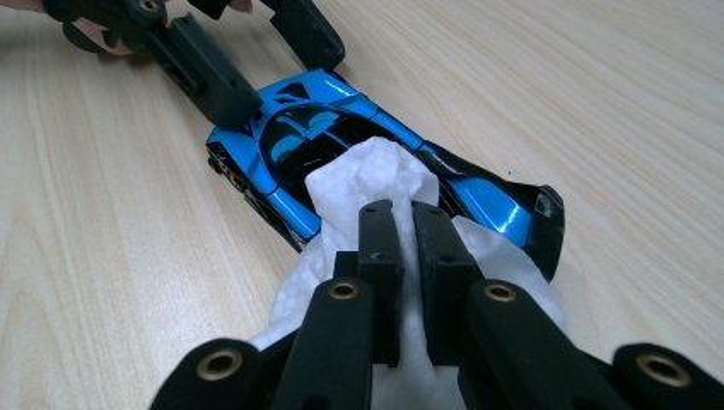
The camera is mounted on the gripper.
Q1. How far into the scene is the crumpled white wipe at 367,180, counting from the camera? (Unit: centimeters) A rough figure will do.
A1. 9cm or so.

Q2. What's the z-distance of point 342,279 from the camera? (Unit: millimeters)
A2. Close to 70mm.

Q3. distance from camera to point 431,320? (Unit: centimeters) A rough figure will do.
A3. Point 431,320 sits about 7cm away.

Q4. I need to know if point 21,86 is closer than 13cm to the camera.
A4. No.

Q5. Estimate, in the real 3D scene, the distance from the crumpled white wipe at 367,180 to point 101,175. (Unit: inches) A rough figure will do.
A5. I get 6in.

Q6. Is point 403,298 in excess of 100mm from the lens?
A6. No.

